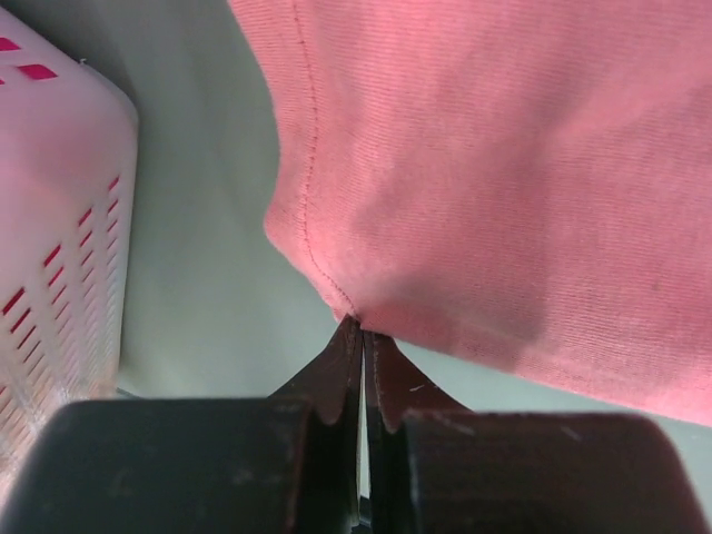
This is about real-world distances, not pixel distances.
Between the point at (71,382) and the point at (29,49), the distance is 0.13 m.
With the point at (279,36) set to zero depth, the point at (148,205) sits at 0.07 m.
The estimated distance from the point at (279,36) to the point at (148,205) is 0.09 m.
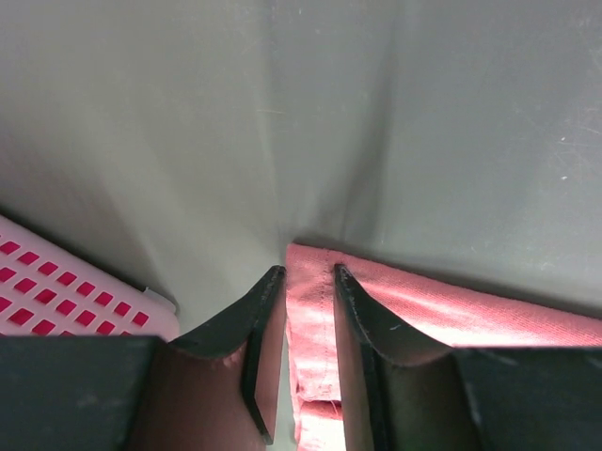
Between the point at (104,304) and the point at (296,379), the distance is 0.11 m.
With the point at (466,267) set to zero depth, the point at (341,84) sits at -0.03 m.
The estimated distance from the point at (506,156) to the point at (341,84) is 0.05 m.
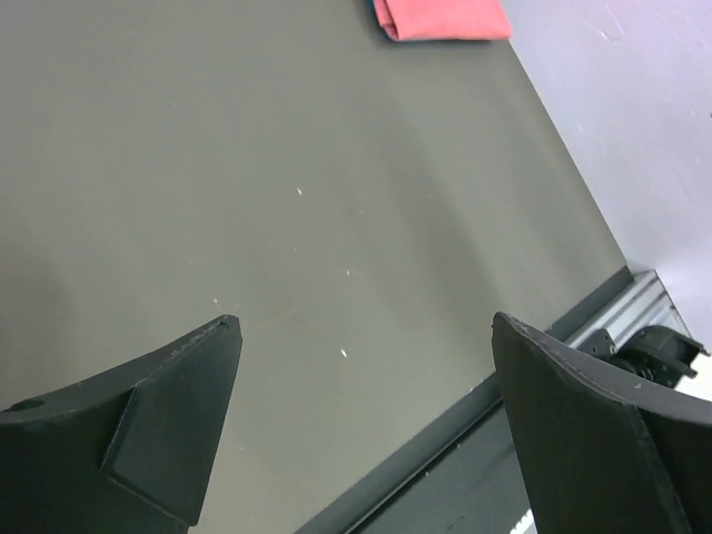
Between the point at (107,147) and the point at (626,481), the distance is 0.47 m.
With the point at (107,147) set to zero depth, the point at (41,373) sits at -0.07 m.
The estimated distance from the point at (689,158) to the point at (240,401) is 0.75 m.
